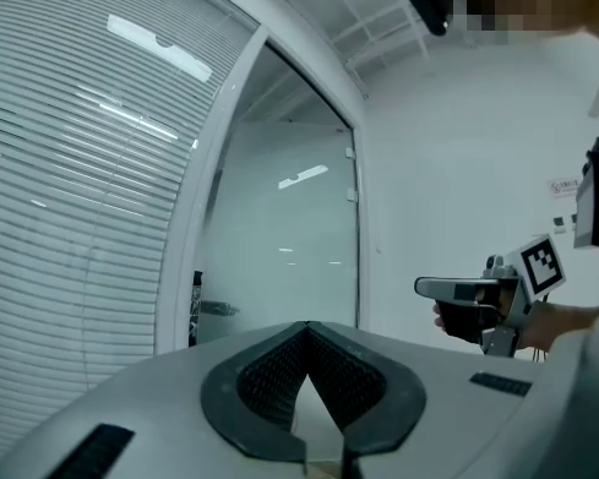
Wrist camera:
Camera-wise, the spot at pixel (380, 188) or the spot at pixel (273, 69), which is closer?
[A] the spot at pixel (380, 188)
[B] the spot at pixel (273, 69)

B

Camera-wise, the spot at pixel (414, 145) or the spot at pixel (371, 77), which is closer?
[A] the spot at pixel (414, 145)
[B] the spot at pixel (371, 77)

A

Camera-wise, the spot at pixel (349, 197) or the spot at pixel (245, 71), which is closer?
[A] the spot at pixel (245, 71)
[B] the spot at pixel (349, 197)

A

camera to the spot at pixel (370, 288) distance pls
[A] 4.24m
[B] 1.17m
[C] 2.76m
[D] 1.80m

B

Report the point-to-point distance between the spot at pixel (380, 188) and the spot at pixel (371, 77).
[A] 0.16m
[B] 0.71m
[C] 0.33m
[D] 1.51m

D

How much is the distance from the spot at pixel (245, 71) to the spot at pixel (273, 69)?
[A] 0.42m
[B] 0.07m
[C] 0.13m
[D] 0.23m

A

